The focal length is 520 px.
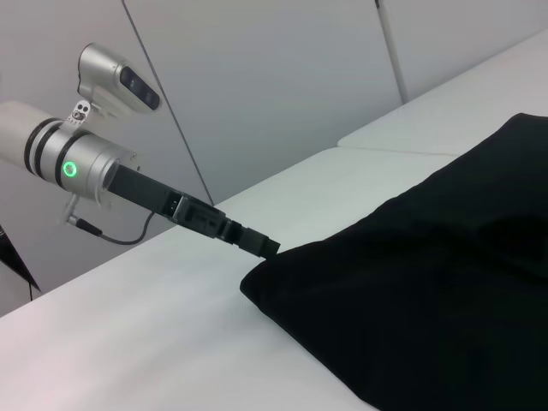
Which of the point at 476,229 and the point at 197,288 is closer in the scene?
the point at 476,229

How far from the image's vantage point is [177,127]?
2.696 feet

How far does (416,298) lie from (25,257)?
69.9 cm

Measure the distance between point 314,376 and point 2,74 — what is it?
25.01 inches

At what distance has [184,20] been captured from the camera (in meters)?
0.786

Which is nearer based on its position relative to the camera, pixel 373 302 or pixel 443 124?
pixel 373 302

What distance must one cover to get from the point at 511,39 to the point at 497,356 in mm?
895

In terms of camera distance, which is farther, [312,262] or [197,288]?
[197,288]

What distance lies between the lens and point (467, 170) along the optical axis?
0.550 m

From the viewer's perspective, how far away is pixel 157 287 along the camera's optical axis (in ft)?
1.934

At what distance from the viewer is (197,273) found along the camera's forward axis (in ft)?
1.917

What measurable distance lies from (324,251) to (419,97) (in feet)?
1.834

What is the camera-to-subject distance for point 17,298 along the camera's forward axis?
4.838 ft

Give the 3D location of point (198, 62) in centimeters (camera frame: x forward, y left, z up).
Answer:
(80.9, 12.6, 22.4)

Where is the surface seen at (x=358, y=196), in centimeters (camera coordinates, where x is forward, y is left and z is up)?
(61.6, -9.4, 1.2)

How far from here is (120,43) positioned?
29.93 inches

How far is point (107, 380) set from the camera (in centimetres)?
44.8

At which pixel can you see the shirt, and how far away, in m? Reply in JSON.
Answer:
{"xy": [411, 292], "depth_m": 0.390}
